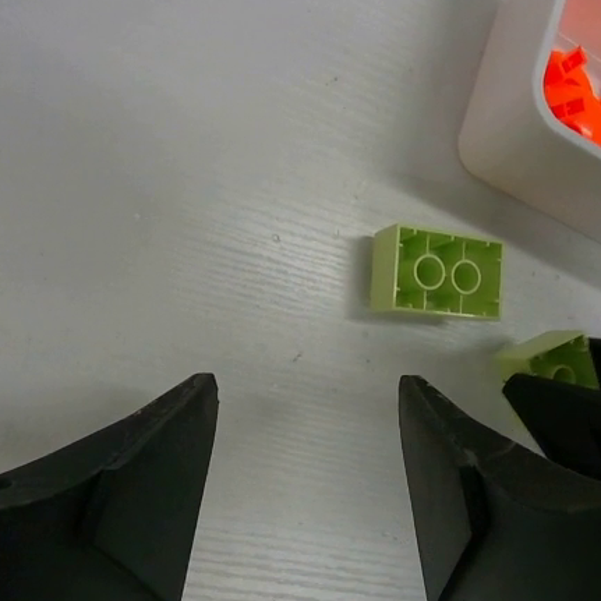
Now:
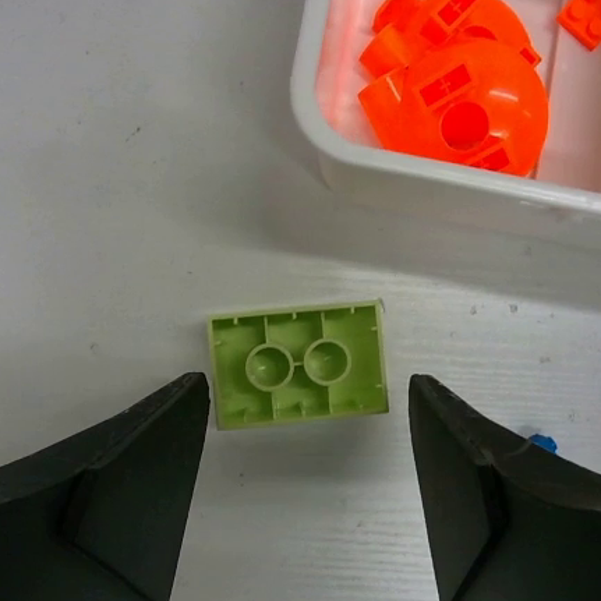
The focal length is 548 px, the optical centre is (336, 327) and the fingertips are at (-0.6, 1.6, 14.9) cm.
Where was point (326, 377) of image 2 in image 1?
[463, 288]
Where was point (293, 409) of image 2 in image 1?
[437, 305]
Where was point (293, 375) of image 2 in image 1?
[443, 282]
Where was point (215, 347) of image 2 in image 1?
[399, 248]
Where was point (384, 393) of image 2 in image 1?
[498, 308]
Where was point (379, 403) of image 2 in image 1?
[494, 314]
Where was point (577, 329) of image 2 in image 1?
[592, 301]
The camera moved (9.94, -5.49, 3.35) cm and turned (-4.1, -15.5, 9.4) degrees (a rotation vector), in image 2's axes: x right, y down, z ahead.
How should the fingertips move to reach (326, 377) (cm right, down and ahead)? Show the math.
Match in image 1: (463, 288)
Lens distortion: small
With the camera's turn undone = (463, 288) rotated by (4.1, 15.5, -9.4) degrees = (623, 206)
Parallax in x = 623 - 326 = 297 px
Pixels from centre = 623 - 336 = 287 px
Depth = (focal length * move right - pixels from centre * move ahead) / parallax = (548 * 9.94 - 287 * 3.35) / 297 = (5447.12 - 961.45) / 297 = 4485.67 / 297 = 15.1 cm
Right of the camera = (x - centre x) * depth / focal length = (326 - 336) * 15.1 / 548 = -0.3 cm
Down from the camera = (y - centre y) * depth / focal length = (377 - 327) * 15.1 / 548 = 1.4 cm
Offset = (right, down, depth) - fingertips = (-0.3, 1.4, 15.1) - (-0.6, 1.6, 14.9) = (0.3, -0.2, 0.2) cm
Between the fingers? yes
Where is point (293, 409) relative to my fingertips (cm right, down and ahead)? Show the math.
Match in image 1: (437, 305)
Lens distortion: small
With the camera's turn undone = (437, 305) rotated by (4.1, 15.5, -9.4) degrees = (594, 231)
Parallax in x = 594 - 293 = 301 px
Pixels from centre = 594 - 336 = 258 px
Depth = (focal length * move right - pixels from centre * move ahead) / parallax = (548 * 9.94 - 258 * 3.35) / 301 = (5447.12 - 864.3) / 301 = 4582.82 / 301 = 15.2 cm
Right of the camera = (x - centre x) * depth / focal length = (293 - 336) * 15.2 / 548 = -1.2 cm
Down from the camera = (y - centre y) * depth / focal length = (409 - 327) * 15.2 / 548 = 2.3 cm
Offset = (right, down, depth) - fingertips = (-1.2, 2.3, 15.2) - (-0.6, 1.6, 14.9) = (-0.6, 0.7, 0.3) cm
Between the fingers? yes
